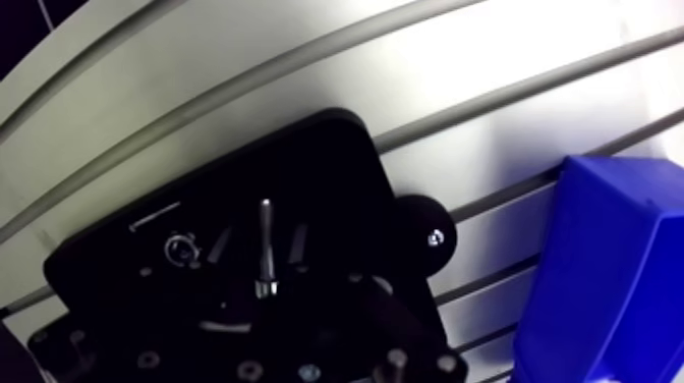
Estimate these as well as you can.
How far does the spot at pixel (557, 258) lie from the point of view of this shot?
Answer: roughly 18.5 centimetres
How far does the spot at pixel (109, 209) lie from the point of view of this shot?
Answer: roughly 18.3 centimetres
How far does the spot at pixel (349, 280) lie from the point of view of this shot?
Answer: roughly 12.9 centimetres
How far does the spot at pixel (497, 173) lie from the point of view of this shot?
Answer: roughly 18.1 centimetres
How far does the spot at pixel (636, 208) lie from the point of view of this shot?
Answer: roughly 12.0 centimetres
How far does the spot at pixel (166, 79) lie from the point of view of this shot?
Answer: roughly 15.6 centimetres
